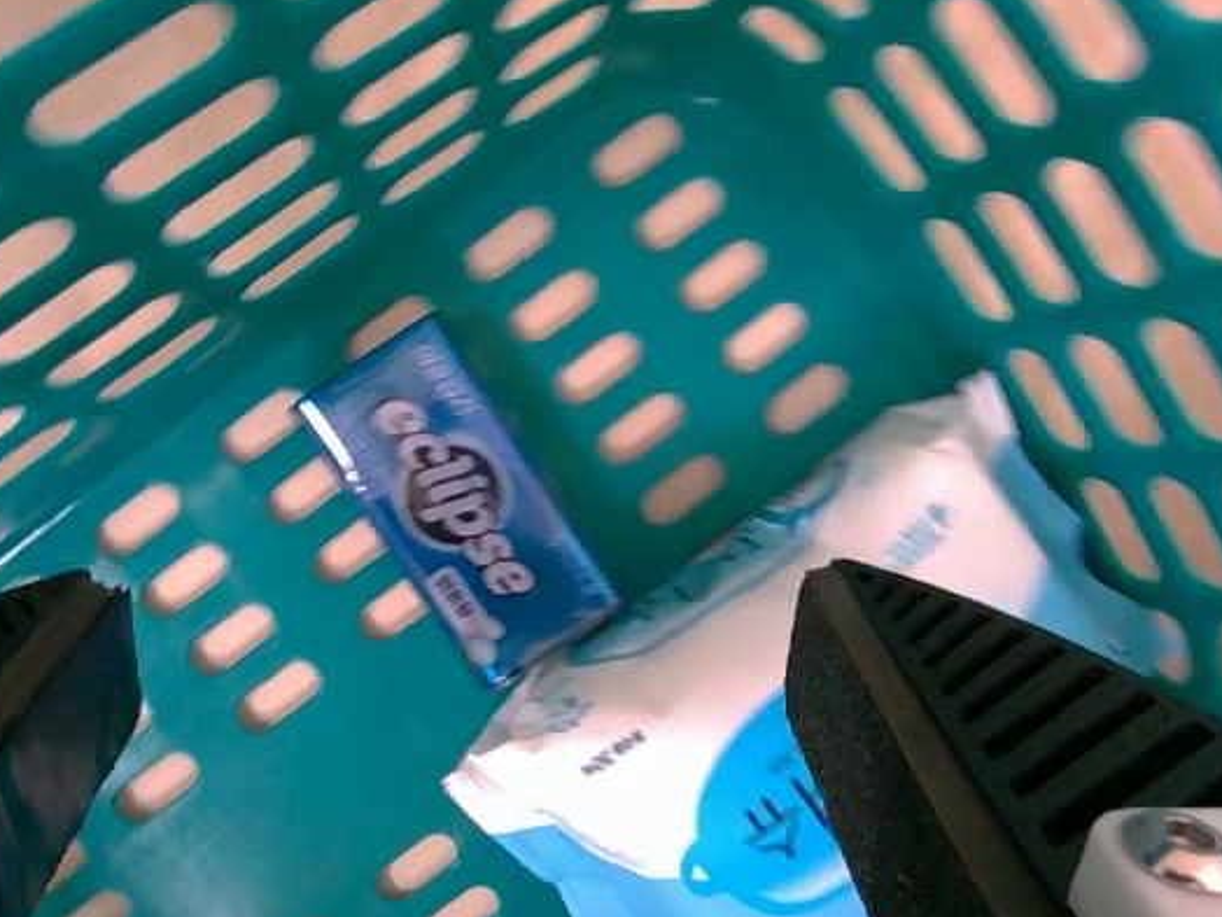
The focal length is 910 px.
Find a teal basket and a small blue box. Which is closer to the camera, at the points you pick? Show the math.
Teal basket: pixel (724, 213), depth ≈ 21.8 cm
Small blue box: pixel (418, 444), depth ≈ 19.7 cm
Compare the depths: 19.7 < 21.8
Closer to the camera: small blue box
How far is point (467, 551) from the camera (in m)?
0.20
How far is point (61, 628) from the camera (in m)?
0.10
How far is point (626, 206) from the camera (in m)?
0.22
